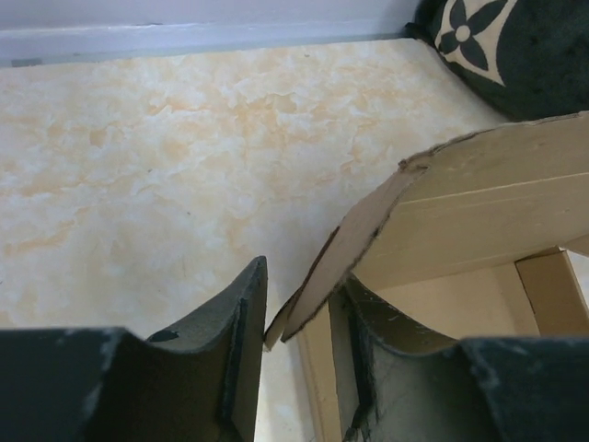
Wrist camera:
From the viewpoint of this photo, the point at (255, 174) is thirty-eight centimetres away.
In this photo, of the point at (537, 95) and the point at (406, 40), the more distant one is the point at (406, 40).
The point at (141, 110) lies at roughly thirty-seven centimetres from the camera.
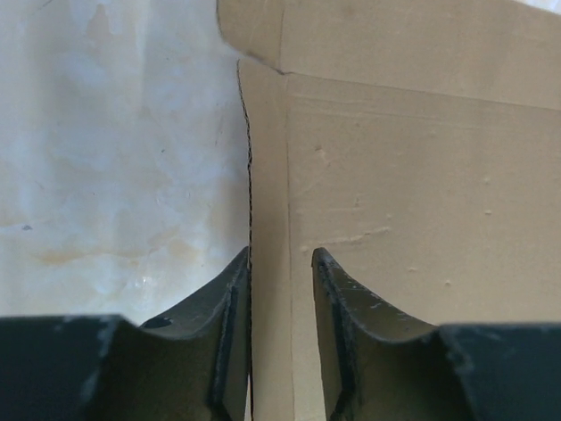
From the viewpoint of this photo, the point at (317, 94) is eighteen centimetres away.
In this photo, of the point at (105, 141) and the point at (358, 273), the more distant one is the point at (358, 273).
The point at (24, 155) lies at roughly fifteen centimetres from the camera.
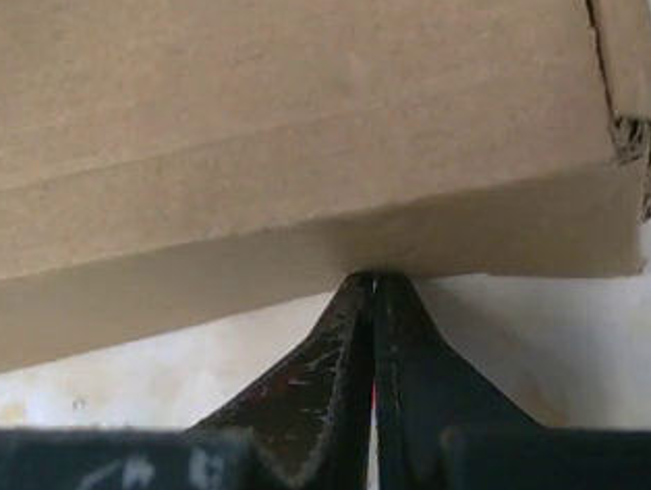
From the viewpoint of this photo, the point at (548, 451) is three centimetres away.
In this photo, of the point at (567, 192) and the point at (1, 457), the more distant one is the point at (567, 192).
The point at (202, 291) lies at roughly fourteen centimetres from the camera.
